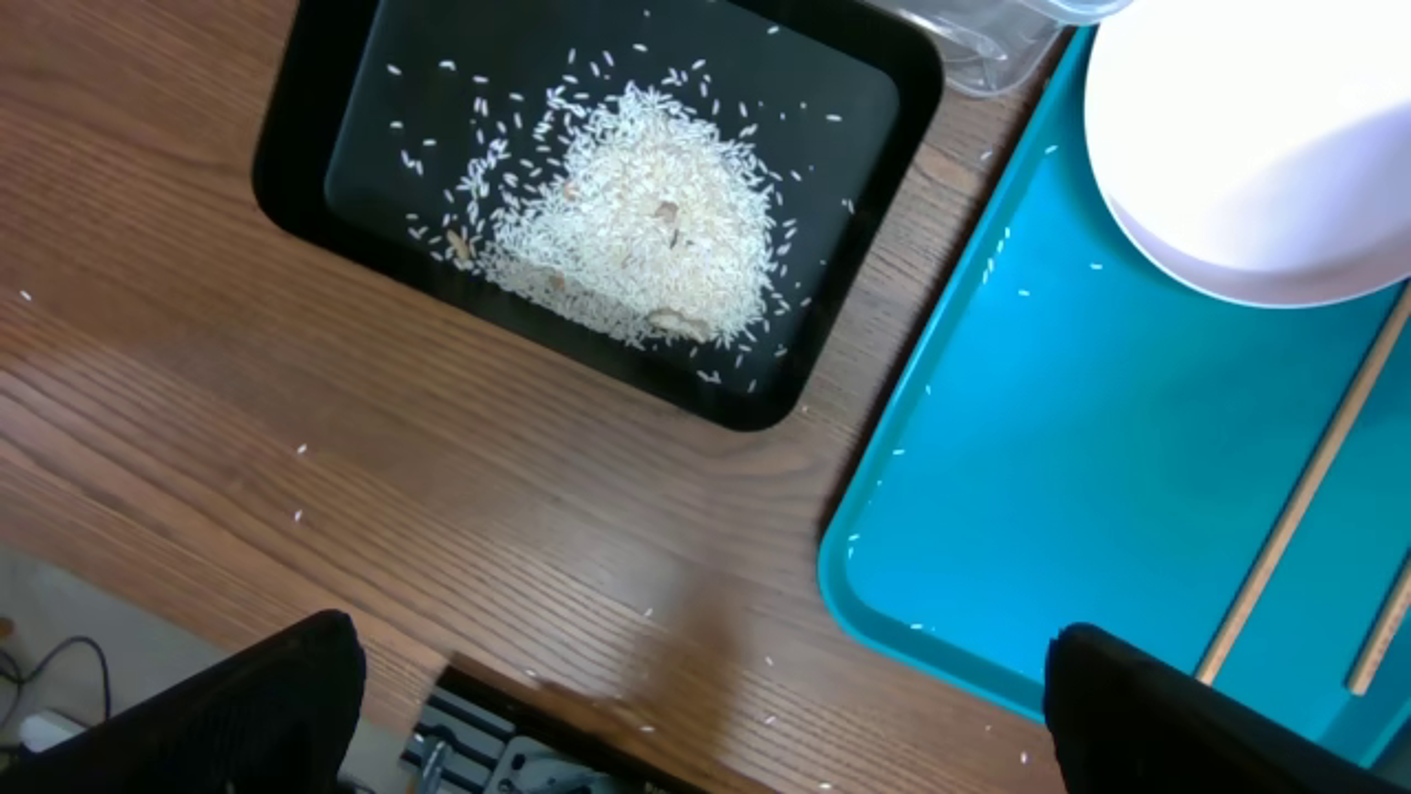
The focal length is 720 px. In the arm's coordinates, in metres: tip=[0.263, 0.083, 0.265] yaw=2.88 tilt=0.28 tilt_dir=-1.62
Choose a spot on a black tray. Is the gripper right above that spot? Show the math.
Black tray: pixel (849, 62)
Where the gripper would land: (740, 373)
Error right in the image ≈ 0.047 m
Error up in the image ≈ 0.145 m
Image right, in the arm's axes = (cos(yaw), sin(yaw)) = (cos(2.88), sin(2.88)) = (-0.966, 0.259)
Image up, in the arm's axes = (-sin(yaw), cos(yaw)) = (-0.259, -0.966)
Move = error right × image right + error up × image up = 0.047 × (-0.966, 0.259) + 0.145 × (-0.259, -0.966) = (-0.083, -0.128) m
Target = tip + move = (0.263, 0.083) + (-0.083, -0.128) = (0.180, -0.045) m
Distance to move = √((-0.083)² + (-0.128)²) = 0.153 m
Lined up (within 0.02 m)? 0.153 ≥ 0.02, so no
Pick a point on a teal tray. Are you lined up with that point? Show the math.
Teal tray: pixel (1114, 404)
Where the gripper would land: (740, 373)
Error right in the image ≈ 0.182 m
Error up in the image ≈ -0.011 m
Image right, in the arm's axes = (cos(yaw), sin(yaw)) = (cos(2.88), sin(2.88)) = (-0.966, 0.259)
Image up, in the arm's axes = (-sin(yaw), cos(yaw)) = (-0.259, -0.966)
Move = error right × image right + error up × image up = 0.182 × (-0.966, 0.259) + (-0.011) × (-0.259, -0.966) = (-0.173, 0.058) m
Target = tip + move = (0.263, 0.083) + (-0.173, 0.058) = (0.090, 0.141) m
Distance to move = √((-0.173)² + 0.058²) = 0.182 m
Lined up (within 0.02 m)? 0.182 ≥ 0.02, so no
